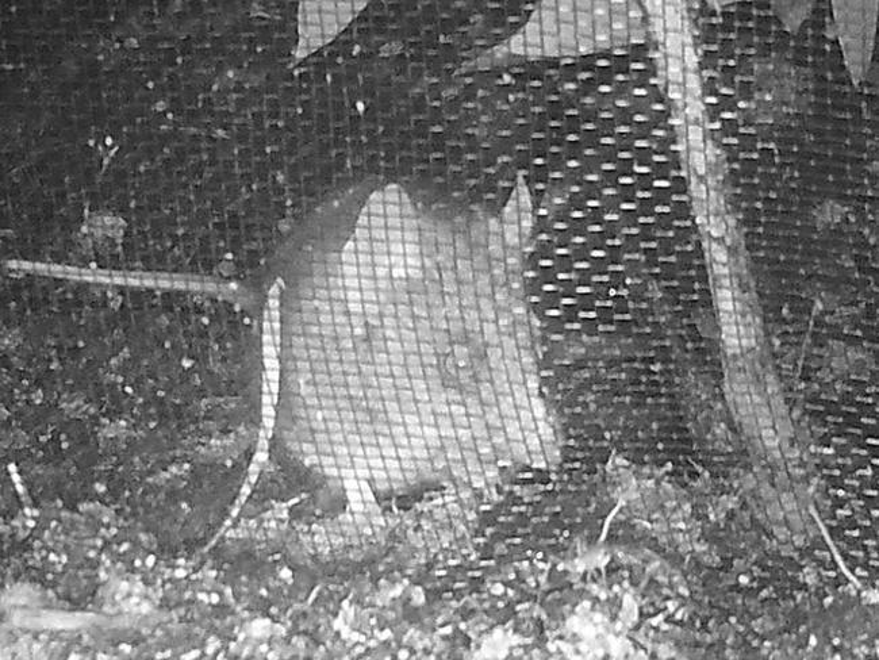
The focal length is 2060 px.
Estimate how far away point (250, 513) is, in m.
0.51
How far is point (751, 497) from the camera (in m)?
0.51
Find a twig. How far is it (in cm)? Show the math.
Location: (835, 549)
Edges: (809, 502), (859, 591)
Size in pixels = √((859 − 809)² + (591 − 502)²) = 102 px
Real size ≈ 2.5 cm
Distance from the camera = focal length × real size / size in pixels = 2060 × 2.5 / 102 = 50.5 cm
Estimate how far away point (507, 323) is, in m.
0.51
